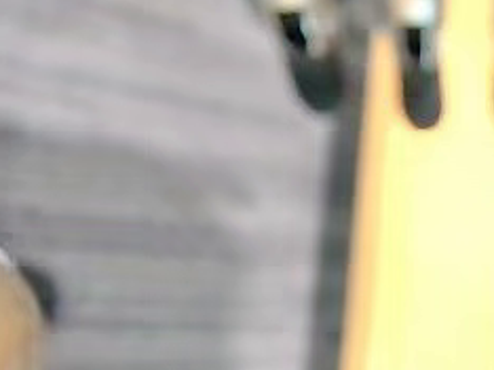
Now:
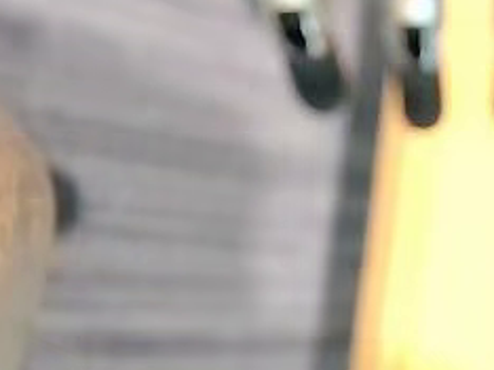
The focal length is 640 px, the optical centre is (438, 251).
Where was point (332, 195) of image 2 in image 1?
[311, 268]
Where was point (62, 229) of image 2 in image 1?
[40, 324]
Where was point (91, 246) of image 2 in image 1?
[71, 339]
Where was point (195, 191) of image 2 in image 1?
[174, 277]
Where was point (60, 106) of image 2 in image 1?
[38, 204]
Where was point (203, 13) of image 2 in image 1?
[178, 105]
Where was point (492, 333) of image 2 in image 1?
out of view
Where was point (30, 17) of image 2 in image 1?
[8, 121]
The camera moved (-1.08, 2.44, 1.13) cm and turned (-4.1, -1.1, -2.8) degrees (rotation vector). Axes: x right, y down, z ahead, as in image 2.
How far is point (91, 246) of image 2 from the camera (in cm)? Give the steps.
Match in image 1: (71, 339)
Lens distortion: small
With the camera's turn undone = (71, 339) rotated by (4.1, 1.1, 2.8) degrees = (87, 275)
Parallax in y = 275 - 246 = 29 px
Pixels from centre = 275 - 251 = 24 px
Depth = (focal length × move down - pixels from centre × move ahead) / parallax = (640 × 2.44 - 24 × 1.13) / 29 = (1561.6 - 27.12) / 29 = 1534.48 / 29 = 52.9 cm
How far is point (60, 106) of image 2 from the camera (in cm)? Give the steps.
Match in image 1: (38, 204)
Lens distortion: small
With the camera's turn undone = (38, 204) rotated by (4.1, 1.1, 2.8) degrees = (55, 139)
Parallax in y = 139 - 106 = 33 px
Pixels from centre = 139 - 251 = -112 px
Depth = (focal length × move down - pixels from centre × move ahead) / parallax = (640 × 2.44 - (-112) × 1.13) / 33 = (1561.6 - (-126.56)) / 33 = 1688.16 / 33 = 51.2 cm
